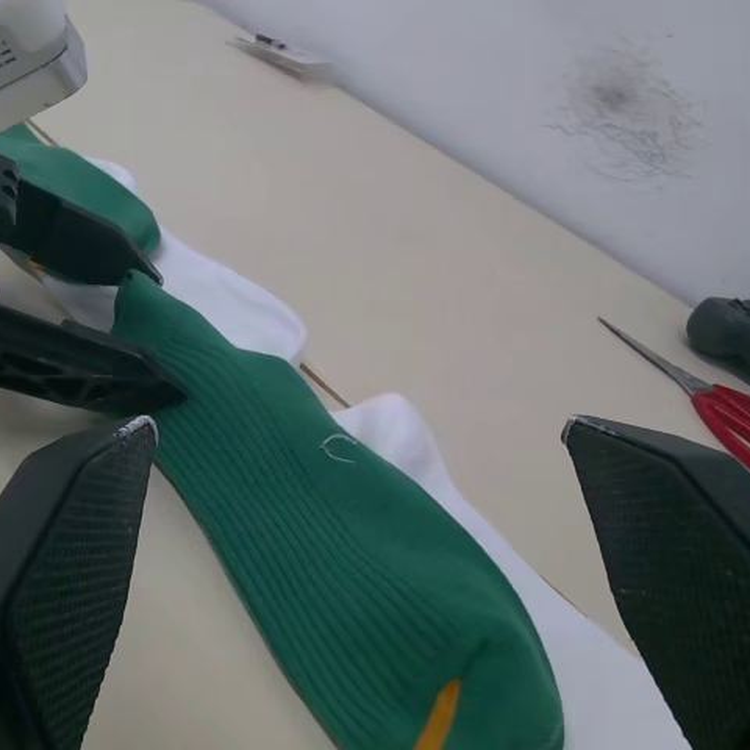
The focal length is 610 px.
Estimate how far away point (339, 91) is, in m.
0.72
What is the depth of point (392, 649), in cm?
17.3
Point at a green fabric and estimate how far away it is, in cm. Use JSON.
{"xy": [377, 602], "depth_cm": 18.0}
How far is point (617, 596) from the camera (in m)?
0.09
